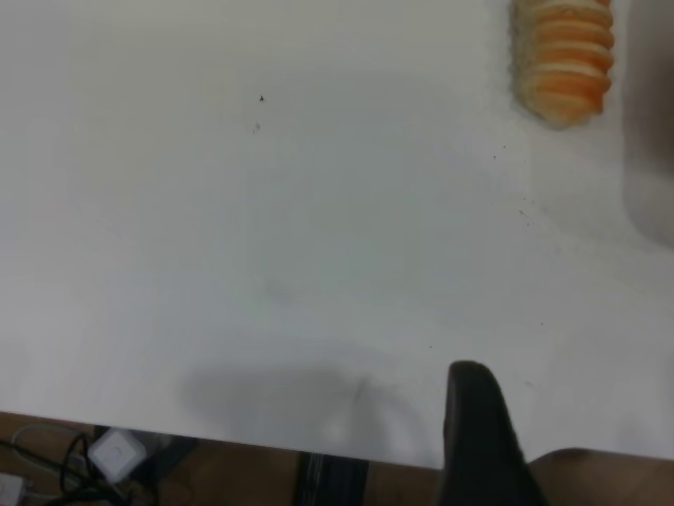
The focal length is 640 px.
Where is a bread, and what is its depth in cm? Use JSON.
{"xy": [563, 52], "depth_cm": 42.9}
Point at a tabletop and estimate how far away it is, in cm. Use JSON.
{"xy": [263, 232], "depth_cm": 43.4}
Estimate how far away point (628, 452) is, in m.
0.42
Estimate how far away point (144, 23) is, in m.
0.46
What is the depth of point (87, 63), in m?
0.45
